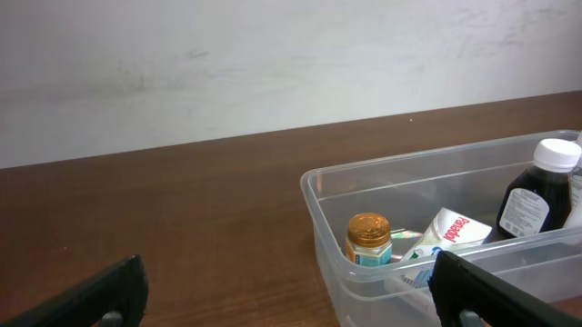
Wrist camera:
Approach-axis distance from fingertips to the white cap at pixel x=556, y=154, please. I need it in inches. 6.7 in
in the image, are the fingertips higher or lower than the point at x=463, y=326 higher
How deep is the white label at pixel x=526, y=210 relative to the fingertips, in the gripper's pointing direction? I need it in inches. 6.9 in
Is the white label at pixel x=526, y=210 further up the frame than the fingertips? yes
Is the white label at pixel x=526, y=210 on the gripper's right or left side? right
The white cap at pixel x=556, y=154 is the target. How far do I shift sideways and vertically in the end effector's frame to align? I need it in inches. right by 9.4 in, then down by 1.4 in
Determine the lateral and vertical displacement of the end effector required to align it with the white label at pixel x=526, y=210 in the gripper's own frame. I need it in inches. right by 9.4 in, then down by 3.9 in
